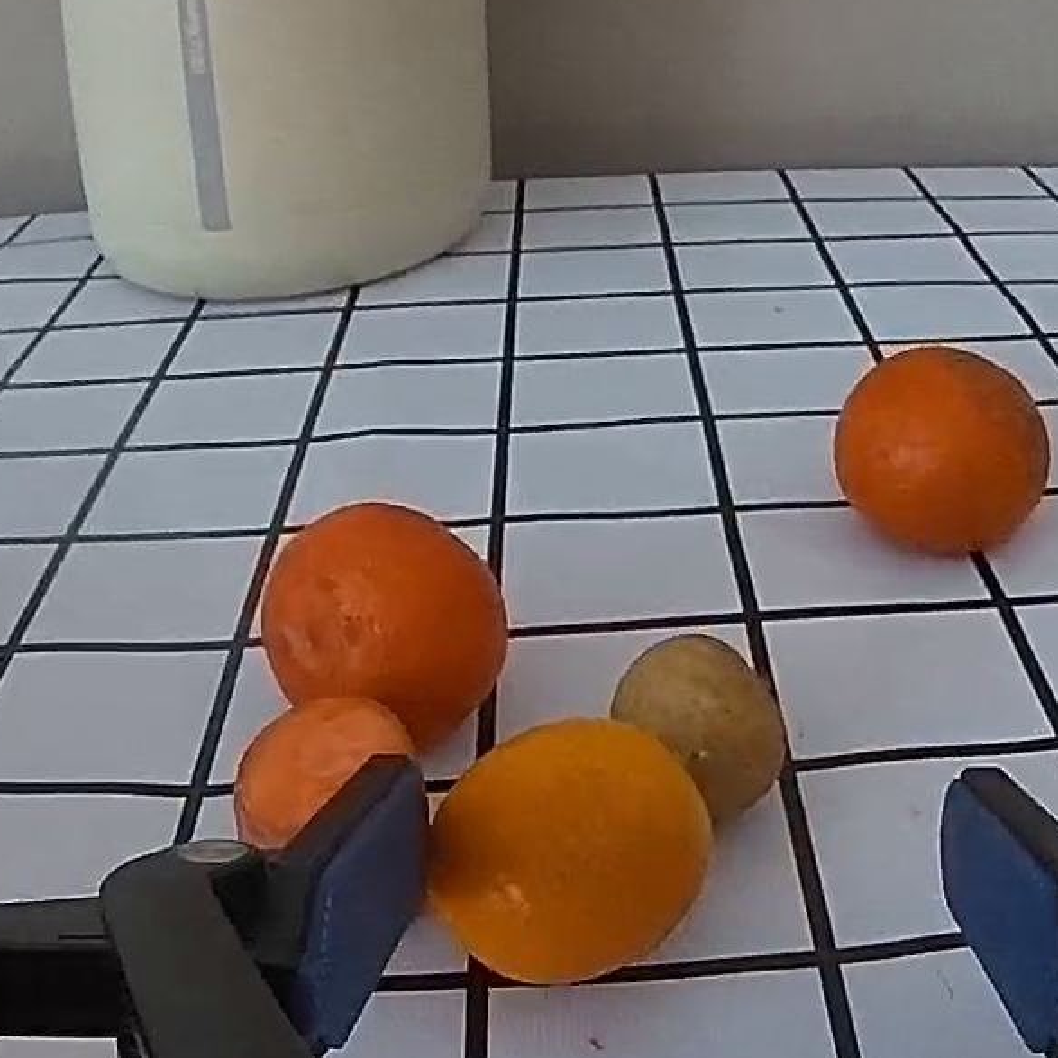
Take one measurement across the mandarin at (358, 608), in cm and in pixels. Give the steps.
Real span: about 3.8 cm
Edge pixels: (268, 577), (501, 657)
Span in pixels = sqrt((501 - 268)^2 + (657 - 577)^2) = 246 px
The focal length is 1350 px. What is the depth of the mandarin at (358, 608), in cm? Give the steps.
Depth = focal length * real span / span in pixels = 1350 * 3.8 / 246 = 20.9 cm
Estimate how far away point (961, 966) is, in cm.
17.0
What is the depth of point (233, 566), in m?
0.26
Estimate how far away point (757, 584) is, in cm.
25.1
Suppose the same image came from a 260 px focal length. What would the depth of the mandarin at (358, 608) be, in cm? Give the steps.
Depth = focal length * real span / span in pixels = 260 * 3.8 / 246 = 4.0 cm
